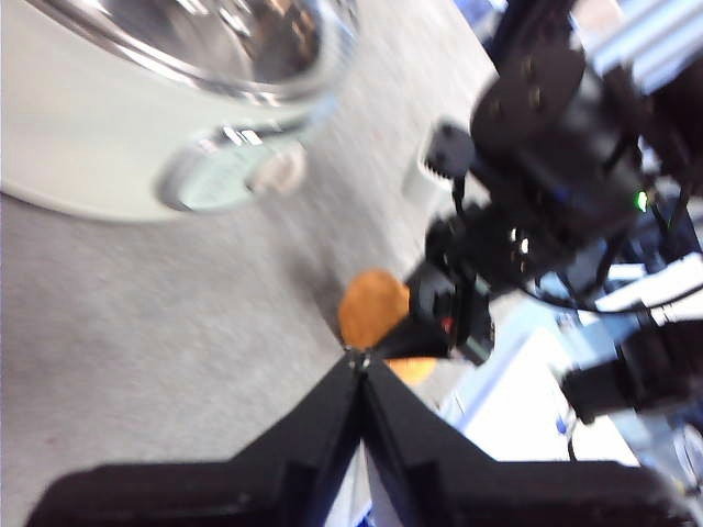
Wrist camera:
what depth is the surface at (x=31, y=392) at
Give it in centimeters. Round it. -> Approx. 24 centimeters
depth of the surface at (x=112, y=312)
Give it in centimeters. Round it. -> Approx. 28 centimeters
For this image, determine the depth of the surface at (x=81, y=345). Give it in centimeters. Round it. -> Approx. 26 centimeters
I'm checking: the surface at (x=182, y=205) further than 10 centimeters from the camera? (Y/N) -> Y
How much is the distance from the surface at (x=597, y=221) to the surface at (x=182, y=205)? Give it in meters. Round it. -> Approx. 0.22 meters
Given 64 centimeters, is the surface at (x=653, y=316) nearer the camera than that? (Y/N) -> Y
